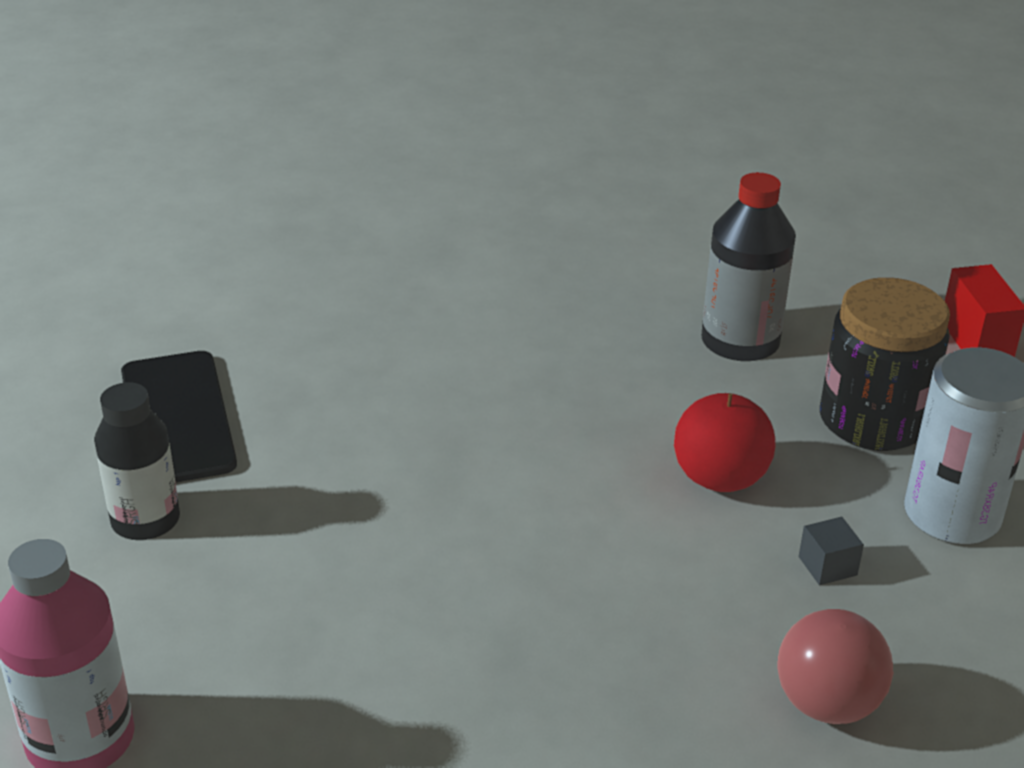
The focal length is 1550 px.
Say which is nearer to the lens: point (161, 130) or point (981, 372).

point (981, 372)

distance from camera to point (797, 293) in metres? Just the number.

1.281

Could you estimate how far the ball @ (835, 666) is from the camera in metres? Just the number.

0.880

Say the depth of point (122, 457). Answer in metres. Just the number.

0.994

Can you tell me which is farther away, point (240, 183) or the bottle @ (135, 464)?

point (240, 183)

